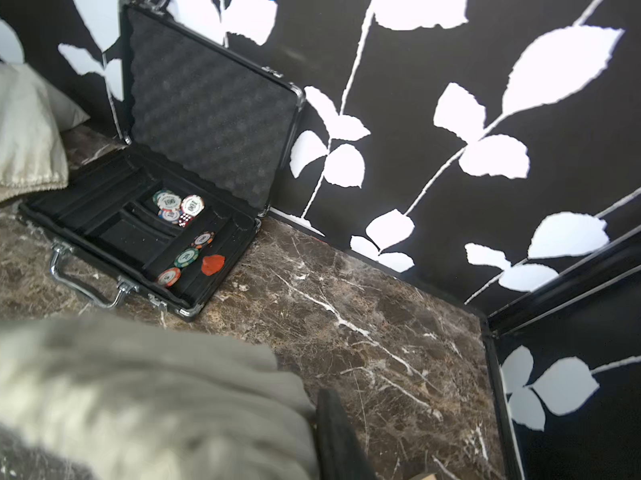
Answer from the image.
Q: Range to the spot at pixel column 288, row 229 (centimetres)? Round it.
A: 54 centimetres
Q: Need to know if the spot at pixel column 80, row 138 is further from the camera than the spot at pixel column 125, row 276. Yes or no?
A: yes
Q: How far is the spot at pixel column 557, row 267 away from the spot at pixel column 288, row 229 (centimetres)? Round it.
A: 49 centimetres
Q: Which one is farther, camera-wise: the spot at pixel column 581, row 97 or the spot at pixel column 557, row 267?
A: the spot at pixel column 557, row 267
